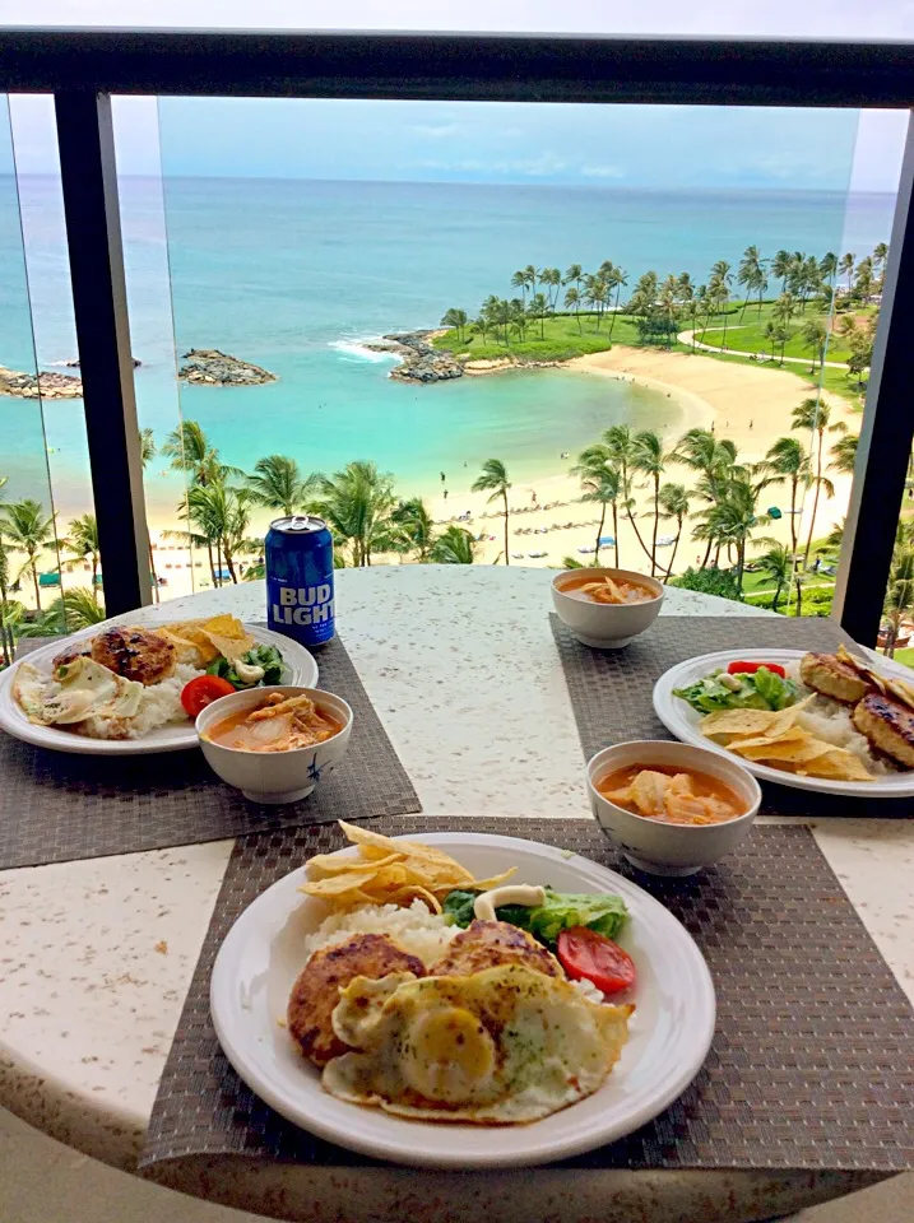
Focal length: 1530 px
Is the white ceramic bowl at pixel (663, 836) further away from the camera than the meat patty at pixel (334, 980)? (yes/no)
Yes

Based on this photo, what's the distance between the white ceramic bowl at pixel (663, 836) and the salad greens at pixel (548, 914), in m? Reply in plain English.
That's roughly 0.109 m.

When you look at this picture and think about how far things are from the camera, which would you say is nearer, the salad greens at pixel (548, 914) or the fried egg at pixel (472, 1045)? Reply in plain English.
The fried egg is nearer the lens.

